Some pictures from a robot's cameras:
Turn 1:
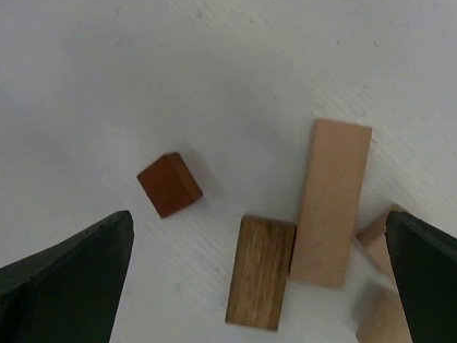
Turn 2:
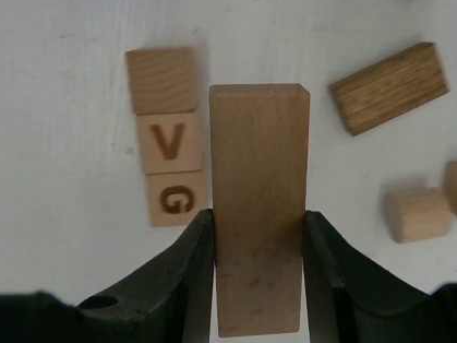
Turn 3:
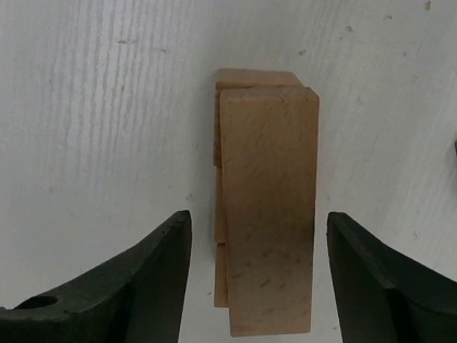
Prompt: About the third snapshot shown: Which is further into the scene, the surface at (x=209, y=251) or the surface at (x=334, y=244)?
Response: surface at (x=209, y=251)

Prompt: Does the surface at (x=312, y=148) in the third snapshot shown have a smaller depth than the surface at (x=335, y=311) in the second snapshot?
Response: no

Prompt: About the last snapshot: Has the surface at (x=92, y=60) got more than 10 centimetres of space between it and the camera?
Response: yes

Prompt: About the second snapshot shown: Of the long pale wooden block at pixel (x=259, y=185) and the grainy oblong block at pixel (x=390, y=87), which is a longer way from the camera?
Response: grainy oblong block

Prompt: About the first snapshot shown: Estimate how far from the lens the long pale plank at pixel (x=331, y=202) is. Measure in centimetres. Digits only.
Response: 22.5

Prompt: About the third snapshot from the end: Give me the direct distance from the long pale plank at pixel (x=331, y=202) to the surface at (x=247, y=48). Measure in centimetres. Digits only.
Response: 9.5

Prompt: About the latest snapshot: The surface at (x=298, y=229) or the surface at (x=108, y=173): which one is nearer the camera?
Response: surface at (x=298, y=229)

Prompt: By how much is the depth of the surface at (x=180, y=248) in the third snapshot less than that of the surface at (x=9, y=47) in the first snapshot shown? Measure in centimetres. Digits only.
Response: 12.6

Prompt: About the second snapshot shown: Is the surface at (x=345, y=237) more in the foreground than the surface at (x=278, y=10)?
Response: no

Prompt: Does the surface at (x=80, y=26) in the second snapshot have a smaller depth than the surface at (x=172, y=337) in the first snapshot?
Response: yes

